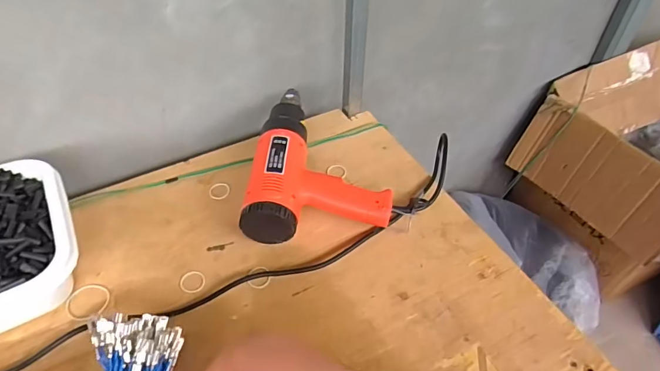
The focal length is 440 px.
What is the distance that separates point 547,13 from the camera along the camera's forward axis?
1.03 meters

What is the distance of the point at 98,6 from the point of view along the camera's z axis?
0.55 meters

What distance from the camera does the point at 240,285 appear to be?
1.733ft

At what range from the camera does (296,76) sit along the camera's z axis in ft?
2.46

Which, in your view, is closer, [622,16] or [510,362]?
[510,362]

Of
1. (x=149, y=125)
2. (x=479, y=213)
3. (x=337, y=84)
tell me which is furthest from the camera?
(x=479, y=213)

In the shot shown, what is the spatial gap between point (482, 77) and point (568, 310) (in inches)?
24.21

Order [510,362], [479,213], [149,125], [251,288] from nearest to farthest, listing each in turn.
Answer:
1. [510,362]
2. [251,288]
3. [149,125]
4. [479,213]

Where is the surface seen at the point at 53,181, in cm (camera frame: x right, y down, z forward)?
(-34.0, -0.5, 53.8)

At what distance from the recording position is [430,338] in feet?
1.61

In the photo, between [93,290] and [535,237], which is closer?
[93,290]

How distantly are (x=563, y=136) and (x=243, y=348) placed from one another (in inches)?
43.83

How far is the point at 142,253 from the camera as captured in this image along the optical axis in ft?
1.85

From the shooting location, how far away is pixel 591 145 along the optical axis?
44.75 inches

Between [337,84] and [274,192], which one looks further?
[337,84]

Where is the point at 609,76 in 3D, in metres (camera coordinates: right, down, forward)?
(0.803, -0.313, 1.258)

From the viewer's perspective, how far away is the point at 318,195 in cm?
57.3

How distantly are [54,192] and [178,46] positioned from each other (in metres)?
0.26

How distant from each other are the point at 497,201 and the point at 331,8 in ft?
2.61

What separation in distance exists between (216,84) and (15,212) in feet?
1.07

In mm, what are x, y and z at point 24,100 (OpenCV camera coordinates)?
(-391, -109, 562)

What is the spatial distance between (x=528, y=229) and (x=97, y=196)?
1072 millimetres

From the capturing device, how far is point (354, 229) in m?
0.59
